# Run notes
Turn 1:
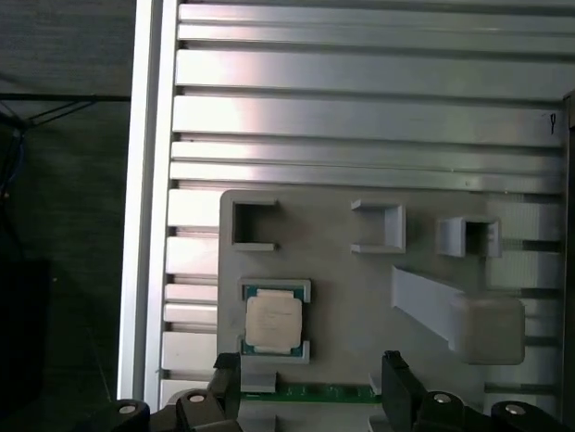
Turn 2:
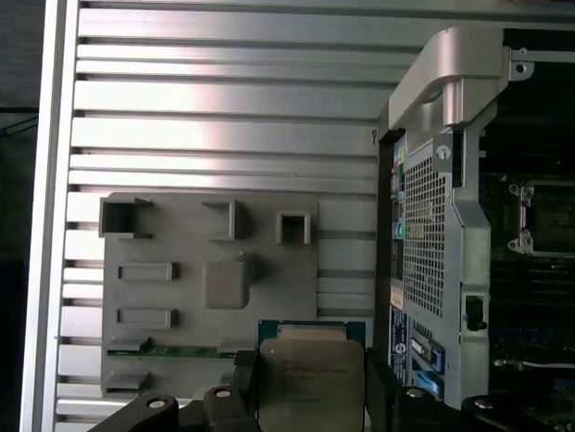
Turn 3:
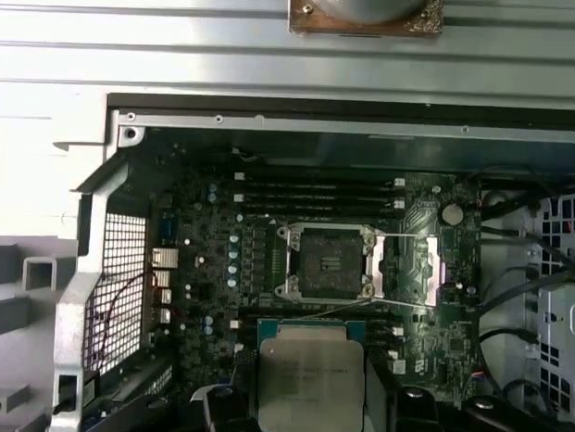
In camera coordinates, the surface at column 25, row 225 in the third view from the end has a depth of 118cm.
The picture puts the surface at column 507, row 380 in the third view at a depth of 35cm.
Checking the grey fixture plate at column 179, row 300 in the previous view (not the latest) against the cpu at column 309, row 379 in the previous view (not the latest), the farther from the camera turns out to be the grey fixture plate.
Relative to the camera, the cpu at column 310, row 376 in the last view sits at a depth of 15cm.
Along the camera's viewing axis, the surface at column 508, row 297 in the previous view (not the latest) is 35cm out.
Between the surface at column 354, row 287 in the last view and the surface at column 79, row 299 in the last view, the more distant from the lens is the surface at column 354, row 287 in the last view.
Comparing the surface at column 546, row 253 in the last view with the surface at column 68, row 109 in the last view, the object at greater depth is the surface at column 546, row 253 in the last view.
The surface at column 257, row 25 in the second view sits 40cm from the camera.
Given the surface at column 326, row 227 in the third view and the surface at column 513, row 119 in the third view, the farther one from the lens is the surface at column 326, row 227 in the third view.
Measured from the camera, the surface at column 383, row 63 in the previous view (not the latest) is 39cm away.
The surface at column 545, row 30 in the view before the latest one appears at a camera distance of 21cm.
